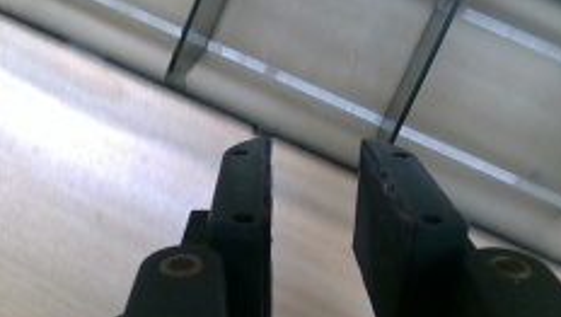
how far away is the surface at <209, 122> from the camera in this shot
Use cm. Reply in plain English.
It's roughly 16.2 cm from the lens.
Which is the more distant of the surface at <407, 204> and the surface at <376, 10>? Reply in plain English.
I think the surface at <376, 10>.
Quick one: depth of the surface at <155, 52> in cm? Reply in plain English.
I'd estimate 16.1 cm.
